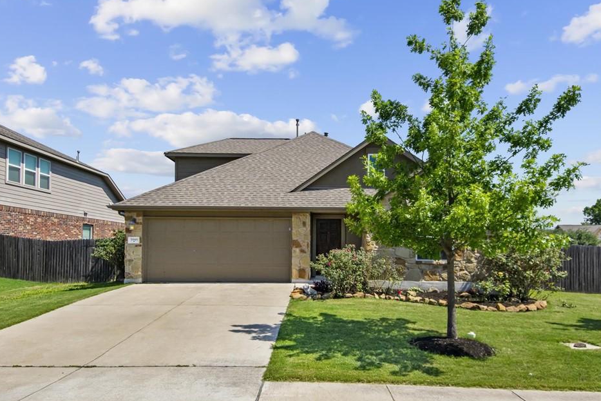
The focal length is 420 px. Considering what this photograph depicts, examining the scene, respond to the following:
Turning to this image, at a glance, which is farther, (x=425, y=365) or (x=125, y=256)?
(x=125, y=256)

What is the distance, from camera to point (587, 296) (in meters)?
14.6

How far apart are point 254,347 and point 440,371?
2986 mm

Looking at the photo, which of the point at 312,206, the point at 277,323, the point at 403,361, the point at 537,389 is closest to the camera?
the point at 537,389

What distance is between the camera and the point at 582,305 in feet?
40.6

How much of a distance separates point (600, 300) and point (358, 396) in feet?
40.6

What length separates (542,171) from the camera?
22.7 feet

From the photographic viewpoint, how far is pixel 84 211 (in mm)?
23012

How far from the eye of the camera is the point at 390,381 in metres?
5.71

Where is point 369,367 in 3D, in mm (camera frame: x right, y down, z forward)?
(1010, 2451, 6200)

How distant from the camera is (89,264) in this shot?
1679cm

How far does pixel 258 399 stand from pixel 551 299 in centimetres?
1173

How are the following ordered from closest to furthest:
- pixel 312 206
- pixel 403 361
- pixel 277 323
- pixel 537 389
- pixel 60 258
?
pixel 537 389, pixel 403 361, pixel 277 323, pixel 312 206, pixel 60 258

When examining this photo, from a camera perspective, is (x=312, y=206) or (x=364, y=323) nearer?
(x=364, y=323)

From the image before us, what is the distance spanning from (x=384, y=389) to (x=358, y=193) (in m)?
3.40

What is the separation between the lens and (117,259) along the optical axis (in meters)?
15.6

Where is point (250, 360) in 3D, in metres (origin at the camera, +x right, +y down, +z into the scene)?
(-0.77, 2.46, 6.50)

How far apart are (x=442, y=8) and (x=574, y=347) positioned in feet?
21.5

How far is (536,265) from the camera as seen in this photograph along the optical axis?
39.9 feet

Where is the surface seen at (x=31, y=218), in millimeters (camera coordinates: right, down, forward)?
(-12029, 798, 18962)

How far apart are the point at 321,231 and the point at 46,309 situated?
864 cm

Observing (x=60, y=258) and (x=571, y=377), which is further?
(x=60, y=258)

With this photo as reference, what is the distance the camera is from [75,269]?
16.9 m
